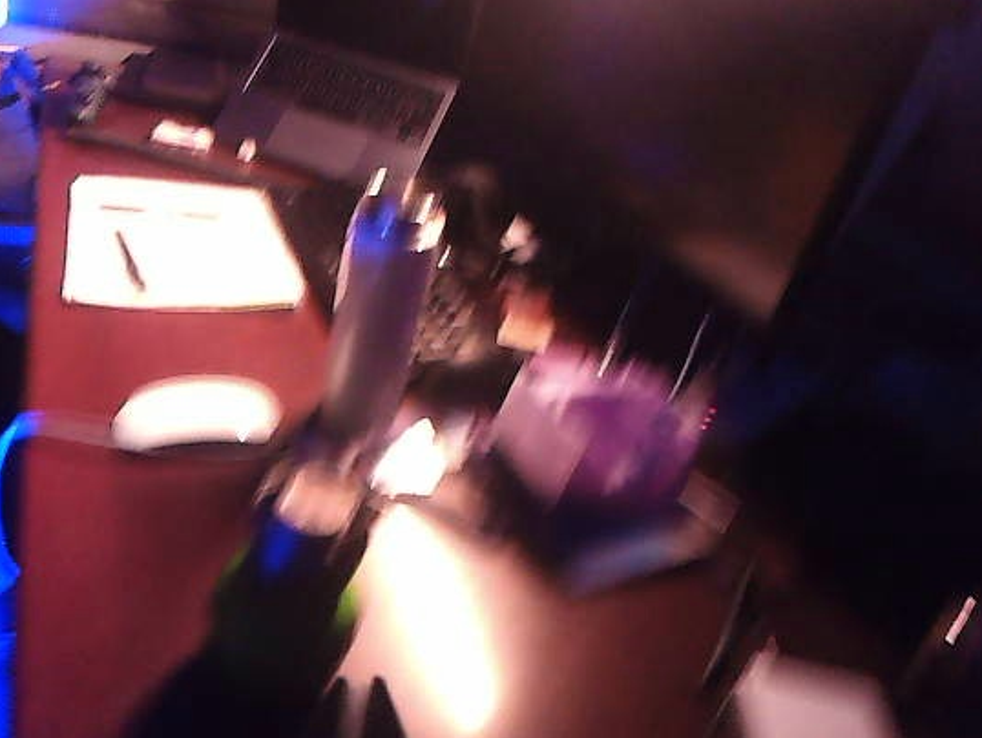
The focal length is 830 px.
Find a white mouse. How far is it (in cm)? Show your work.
Position in the image: (179, 410)
Edges: (114, 416), (280, 406)
Size in pixels = sqrt((280 - 114)^2 + (416 - 406)^2) = 166 px
Real size ≈ 12.8 cm
Depth = focal length * real size / size in pixels = 830 * 12.8 / 166 = 64.0 cm
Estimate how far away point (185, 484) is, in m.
0.578
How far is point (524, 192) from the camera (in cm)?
107.0
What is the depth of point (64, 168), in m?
1.021
